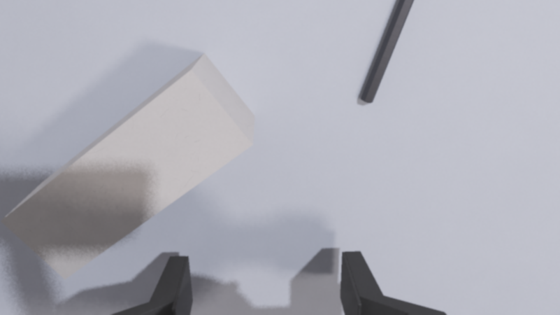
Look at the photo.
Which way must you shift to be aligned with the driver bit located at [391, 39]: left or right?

right

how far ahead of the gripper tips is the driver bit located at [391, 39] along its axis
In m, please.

0.007 meters

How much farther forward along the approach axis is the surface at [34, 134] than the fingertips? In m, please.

0.014 meters

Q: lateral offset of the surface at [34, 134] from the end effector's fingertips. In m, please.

0.083 meters left

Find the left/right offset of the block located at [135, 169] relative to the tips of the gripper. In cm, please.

3.9 centimeters left

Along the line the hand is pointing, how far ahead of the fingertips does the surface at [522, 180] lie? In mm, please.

11 millimeters

